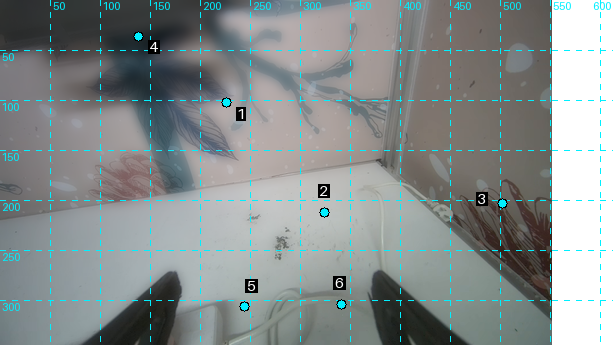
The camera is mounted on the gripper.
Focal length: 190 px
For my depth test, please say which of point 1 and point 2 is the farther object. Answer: point 1
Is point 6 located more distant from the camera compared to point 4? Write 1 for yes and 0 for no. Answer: 0
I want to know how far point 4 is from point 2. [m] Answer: 0.535 meters
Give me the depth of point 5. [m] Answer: 0.261 meters
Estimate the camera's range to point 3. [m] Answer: 0.291 meters
